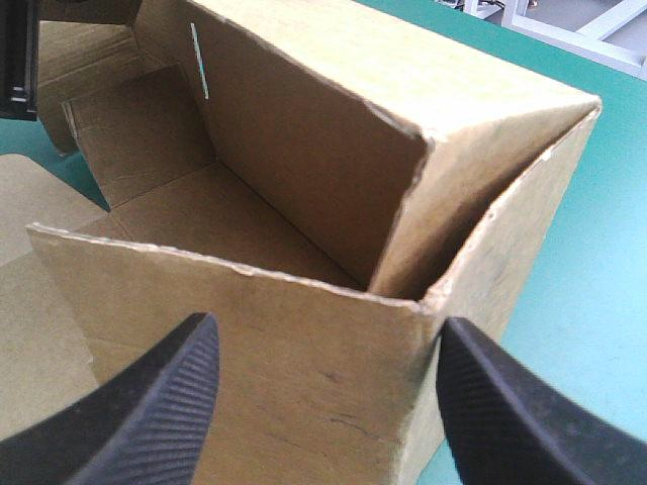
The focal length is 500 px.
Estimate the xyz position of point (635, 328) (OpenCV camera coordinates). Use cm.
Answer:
(19.3, 6.8, 31.0)

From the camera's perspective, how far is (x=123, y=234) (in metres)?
0.364

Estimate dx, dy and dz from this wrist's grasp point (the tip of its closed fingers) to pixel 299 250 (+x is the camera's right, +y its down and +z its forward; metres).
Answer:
(-0.018, -0.010, 0.232)

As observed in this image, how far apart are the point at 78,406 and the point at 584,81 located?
559 mm

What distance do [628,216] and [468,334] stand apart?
0.337 m

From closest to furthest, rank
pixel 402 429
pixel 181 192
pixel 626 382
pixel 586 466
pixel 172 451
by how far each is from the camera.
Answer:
1. pixel 586 466
2. pixel 172 451
3. pixel 402 429
4. pixel 626 382
5. pixel 181 192

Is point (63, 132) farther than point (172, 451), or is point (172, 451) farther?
point (63, 132)

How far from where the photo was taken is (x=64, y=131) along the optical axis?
1.402ft

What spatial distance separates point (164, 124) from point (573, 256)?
316 millimetres

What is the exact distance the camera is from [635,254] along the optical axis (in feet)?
1.153

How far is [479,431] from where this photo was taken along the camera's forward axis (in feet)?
0.310

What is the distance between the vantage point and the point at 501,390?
0.282 feet

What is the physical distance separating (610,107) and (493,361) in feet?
1.546

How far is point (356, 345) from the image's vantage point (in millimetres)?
127

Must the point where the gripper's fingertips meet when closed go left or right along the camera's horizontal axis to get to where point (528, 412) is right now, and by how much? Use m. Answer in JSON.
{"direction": "right", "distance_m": 0.031}

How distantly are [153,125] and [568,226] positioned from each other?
322 mm

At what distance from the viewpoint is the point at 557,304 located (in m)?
0.324

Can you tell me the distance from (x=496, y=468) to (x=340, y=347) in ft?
0.169

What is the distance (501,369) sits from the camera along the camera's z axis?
0.093 metres

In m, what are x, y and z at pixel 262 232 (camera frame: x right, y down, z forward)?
(-0.044, 0.010, 0.366)

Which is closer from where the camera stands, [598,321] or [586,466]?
[586,466]

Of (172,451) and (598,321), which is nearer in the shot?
(172,451)

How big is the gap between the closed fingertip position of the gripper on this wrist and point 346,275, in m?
0.216

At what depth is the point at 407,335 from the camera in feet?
0.390

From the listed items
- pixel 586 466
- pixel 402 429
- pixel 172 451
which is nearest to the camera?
pixel 586 466

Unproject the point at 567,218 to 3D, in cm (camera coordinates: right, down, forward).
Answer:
(18.6, 0.0, 38.1)

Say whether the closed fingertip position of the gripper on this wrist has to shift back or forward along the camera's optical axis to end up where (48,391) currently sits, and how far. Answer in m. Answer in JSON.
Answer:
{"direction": "forward", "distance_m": 0.165}
